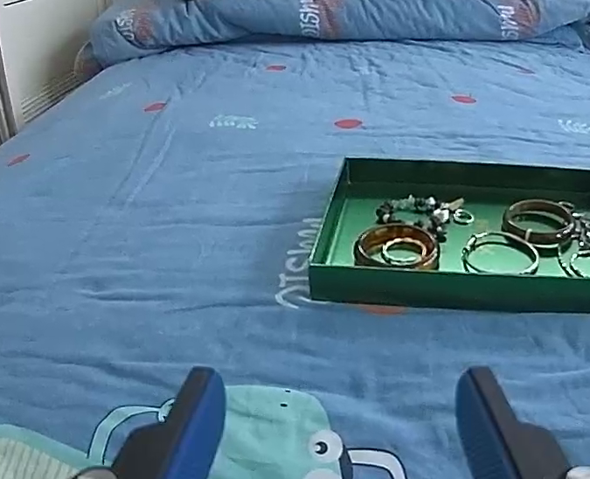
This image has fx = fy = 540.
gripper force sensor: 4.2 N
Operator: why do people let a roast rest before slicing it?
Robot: resting helps the meat hold onto its juices when you cut it.
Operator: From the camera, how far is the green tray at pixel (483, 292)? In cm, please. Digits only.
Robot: 39.6
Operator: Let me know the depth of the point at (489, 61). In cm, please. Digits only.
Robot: 116.9
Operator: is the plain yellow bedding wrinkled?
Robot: it's a bit wrinkled, but the bedding is actually blue with printed patterns, not plain yellow.
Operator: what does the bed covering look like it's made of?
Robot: soft woven fabric
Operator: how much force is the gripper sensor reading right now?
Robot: the gripper force sensor is reading 4.2 N.
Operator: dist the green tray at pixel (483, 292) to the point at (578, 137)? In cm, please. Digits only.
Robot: 48.3
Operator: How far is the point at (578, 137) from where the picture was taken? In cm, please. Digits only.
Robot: 73.2
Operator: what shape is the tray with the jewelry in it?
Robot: rectangular, with low sides
